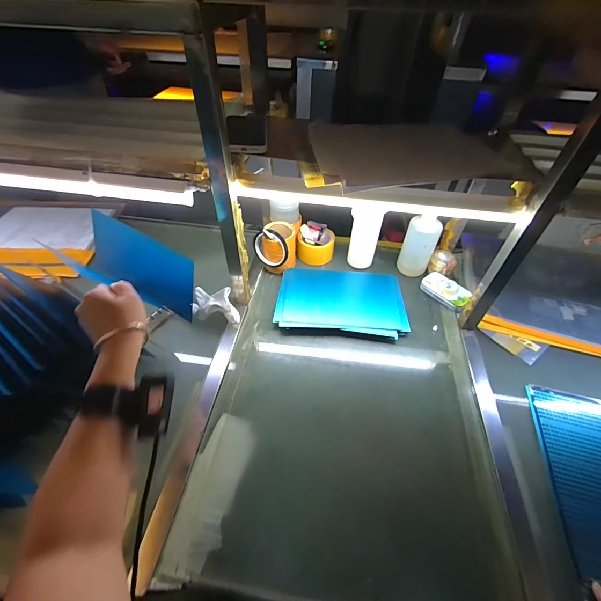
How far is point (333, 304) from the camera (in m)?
0.701
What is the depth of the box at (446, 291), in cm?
74.7
